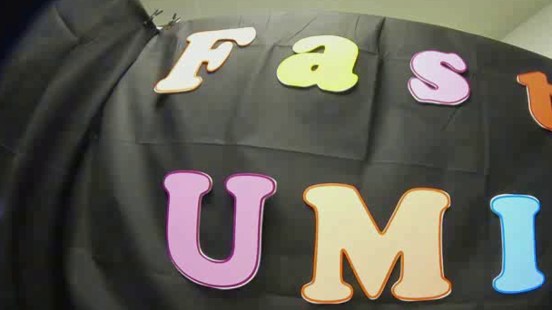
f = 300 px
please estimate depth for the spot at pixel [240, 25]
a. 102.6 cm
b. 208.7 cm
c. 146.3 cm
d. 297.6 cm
a. 102.6 cm
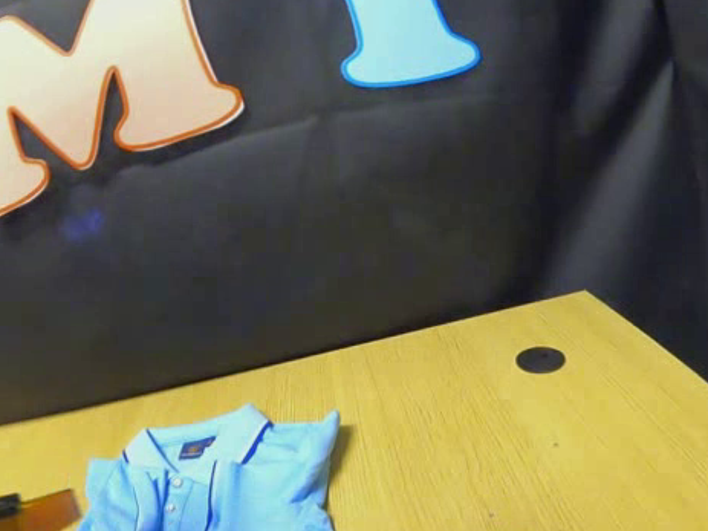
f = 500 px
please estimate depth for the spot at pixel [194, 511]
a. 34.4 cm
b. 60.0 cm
a. 34.4 cm
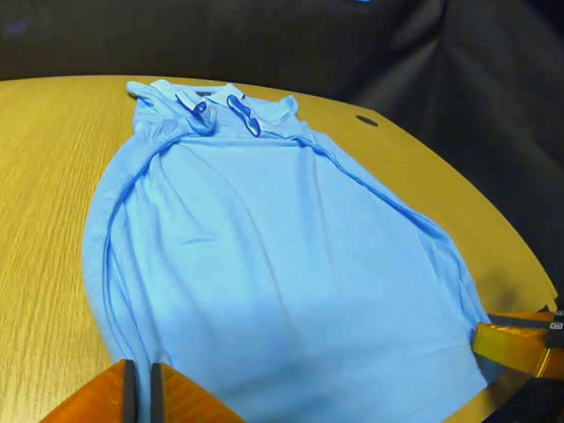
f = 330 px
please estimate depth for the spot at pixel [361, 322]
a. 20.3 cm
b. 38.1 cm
a. 20.3 cm
